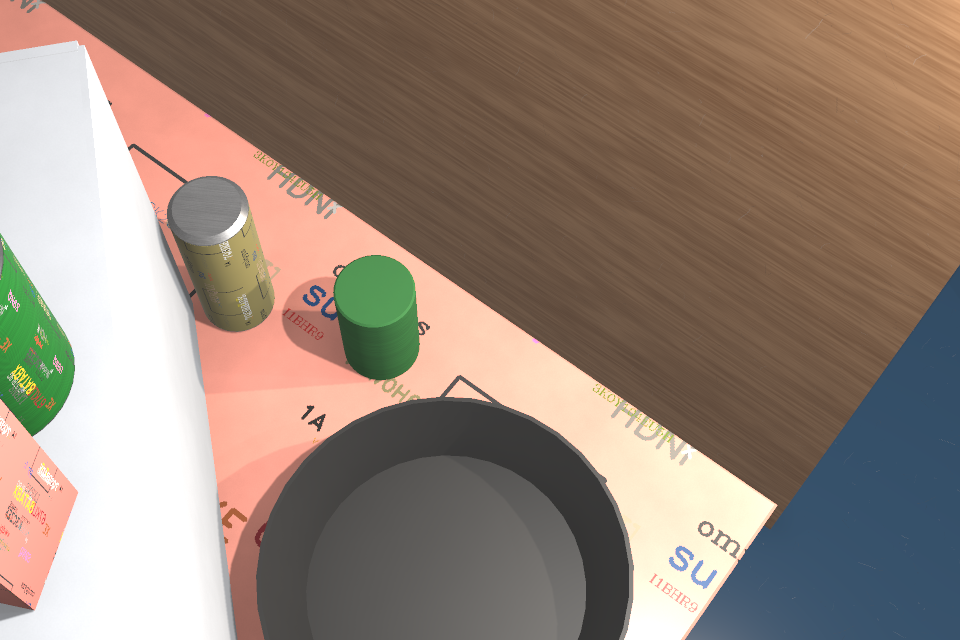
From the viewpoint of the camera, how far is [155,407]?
0.678 meters

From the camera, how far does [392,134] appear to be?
1481 millimetres

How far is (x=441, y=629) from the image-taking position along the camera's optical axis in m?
0.830

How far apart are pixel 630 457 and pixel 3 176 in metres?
0.459

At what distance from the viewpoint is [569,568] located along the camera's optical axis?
849mm

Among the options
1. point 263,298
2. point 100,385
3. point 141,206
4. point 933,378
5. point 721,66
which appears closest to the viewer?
point 100,385

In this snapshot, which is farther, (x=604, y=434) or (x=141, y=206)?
(x=604, y=434)

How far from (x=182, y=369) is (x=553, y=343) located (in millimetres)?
867

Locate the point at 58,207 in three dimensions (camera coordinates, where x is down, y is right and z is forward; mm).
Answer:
(-56, -209, 628)

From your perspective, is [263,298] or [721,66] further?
[721,66]

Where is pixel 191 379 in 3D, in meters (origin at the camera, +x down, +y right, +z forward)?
(0.040, -0.193, 0.849)

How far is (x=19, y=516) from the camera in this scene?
504 mm

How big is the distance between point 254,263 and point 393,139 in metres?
0.651

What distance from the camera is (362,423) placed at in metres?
0.852

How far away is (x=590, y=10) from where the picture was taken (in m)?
1.066

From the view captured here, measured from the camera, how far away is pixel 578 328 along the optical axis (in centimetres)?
155.0

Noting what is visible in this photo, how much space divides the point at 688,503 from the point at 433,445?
0.180m

